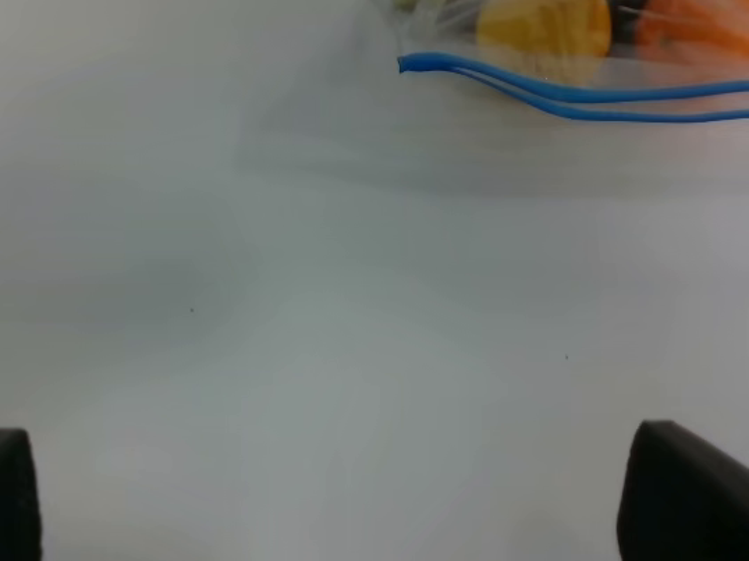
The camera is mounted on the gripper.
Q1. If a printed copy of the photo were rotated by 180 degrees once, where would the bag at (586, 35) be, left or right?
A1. Left

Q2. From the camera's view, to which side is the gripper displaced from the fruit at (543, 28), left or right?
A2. Left

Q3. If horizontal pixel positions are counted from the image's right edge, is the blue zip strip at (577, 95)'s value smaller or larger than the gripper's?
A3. Smaller

